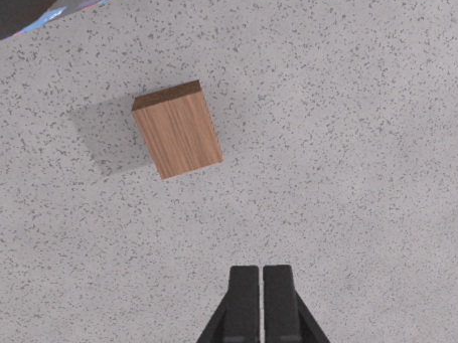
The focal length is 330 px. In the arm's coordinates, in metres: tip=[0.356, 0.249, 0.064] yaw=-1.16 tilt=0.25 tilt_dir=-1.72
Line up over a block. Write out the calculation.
Block: at (177, 129)
Spot straight below the gripper: (208, 98)
Offset right in the image ≈ -0.019 m
Offset up in the image ≈ -0.008 m
Image right, in the arm's axes = (cos(yaw), sin(yaw)) = (cos(-1.16), sin(-1.16)) = (0.399, -0.917)
Image up, in the arm's axes = (-sin(yaw), cos(yaw)) = (0.917, 0.399)
Move = offset right × image right + offset up × image up = -0.019 × (0.399, -0.917) + (-0.008) × (0.917, 0.399) = (-0.015, 0.014) m
Goal = tip + move = (0.356, 0.249) + (-0.015, 0.014) = (0.341, 0.263) m
Length of the move = √((-0.015)² + 0.014²) = 0.021 m
Lined up before the move (within 0.02 m)? 0.021 ≥ 0.02, so no
